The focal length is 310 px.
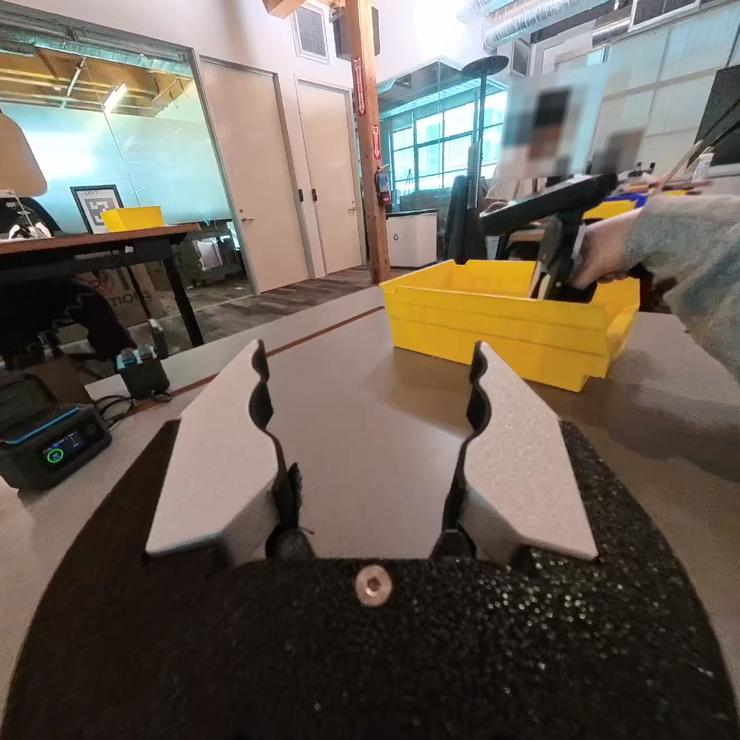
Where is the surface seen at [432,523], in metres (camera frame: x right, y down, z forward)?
(0.045, 0.110, 0.223)

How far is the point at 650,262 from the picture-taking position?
11.22 inches

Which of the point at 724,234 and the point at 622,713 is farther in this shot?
the point at 724,234

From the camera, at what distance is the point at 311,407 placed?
37.2 cm

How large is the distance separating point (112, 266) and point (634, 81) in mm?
7043

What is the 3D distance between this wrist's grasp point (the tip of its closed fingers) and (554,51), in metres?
7.438

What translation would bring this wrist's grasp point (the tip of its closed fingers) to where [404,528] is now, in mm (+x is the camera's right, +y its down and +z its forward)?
(24, 128, 68)

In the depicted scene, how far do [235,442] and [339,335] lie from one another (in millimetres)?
506

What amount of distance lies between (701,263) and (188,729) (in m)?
0.378

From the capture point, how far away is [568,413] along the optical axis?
31.6cm

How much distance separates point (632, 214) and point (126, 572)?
0.417m

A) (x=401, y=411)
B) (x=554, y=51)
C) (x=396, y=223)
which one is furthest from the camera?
(x=554, y=51)

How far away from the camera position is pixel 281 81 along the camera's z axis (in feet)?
12.177

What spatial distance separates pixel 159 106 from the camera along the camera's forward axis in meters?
3.039

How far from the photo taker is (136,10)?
269.3 centimetres

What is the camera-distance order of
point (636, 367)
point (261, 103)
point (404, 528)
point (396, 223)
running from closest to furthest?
1. point (404, 528)
2. point (636, 367)
3. point (261, 103)
4. point (396, 223)

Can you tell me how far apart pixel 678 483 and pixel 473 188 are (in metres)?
1.820

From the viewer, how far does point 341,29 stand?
400.5 centimetres

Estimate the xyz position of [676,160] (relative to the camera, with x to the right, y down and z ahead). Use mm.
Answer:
(4212, -2881, 4271)

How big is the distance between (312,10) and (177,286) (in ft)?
14.255

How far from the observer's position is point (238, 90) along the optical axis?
3.449 m

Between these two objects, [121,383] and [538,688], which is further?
[121,383]

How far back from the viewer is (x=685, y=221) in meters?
0.253

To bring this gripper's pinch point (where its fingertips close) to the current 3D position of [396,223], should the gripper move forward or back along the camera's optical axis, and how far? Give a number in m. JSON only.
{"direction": "forward", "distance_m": 4.419}

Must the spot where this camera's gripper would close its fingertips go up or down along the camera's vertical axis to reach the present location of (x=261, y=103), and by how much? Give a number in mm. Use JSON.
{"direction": "up", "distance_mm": 3118}

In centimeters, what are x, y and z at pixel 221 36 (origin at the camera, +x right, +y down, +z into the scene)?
(-152.1, -341.8, 317.8)

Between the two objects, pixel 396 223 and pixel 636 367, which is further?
pixel 396 223
